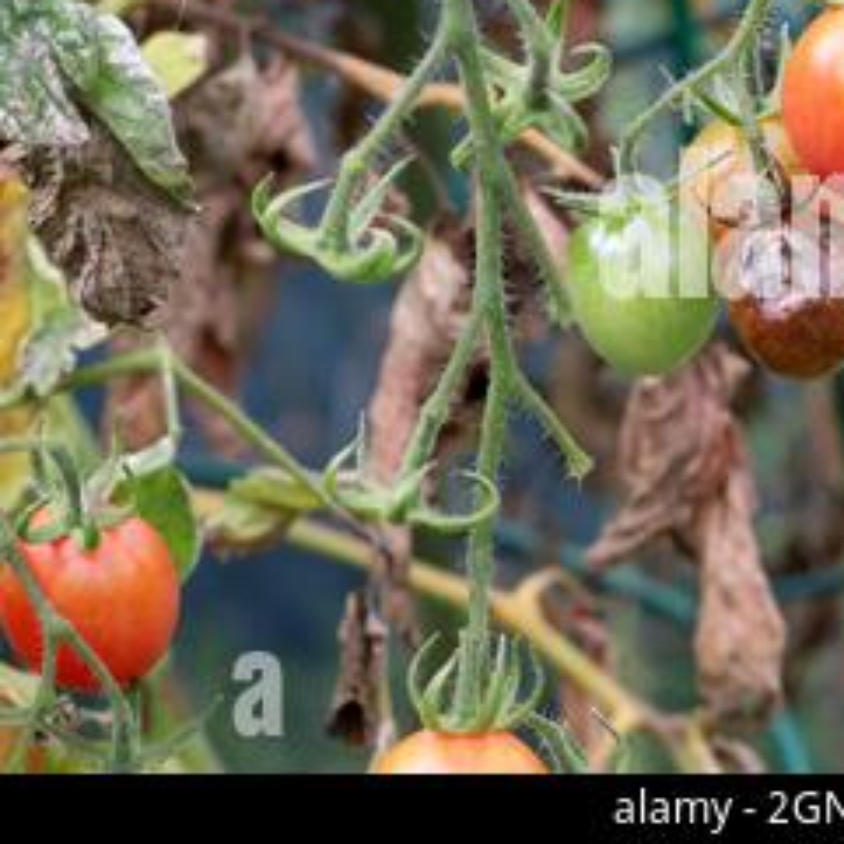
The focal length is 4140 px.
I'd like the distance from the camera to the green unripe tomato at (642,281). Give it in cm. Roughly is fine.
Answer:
Approx. 70 cm
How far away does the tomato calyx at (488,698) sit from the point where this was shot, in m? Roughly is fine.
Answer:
Approx. 0.68 m
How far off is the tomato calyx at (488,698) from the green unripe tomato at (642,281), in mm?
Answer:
Approx. 75 mm
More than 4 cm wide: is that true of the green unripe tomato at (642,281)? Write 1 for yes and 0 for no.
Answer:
0
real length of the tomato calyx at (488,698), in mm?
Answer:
Approx. 32 mm
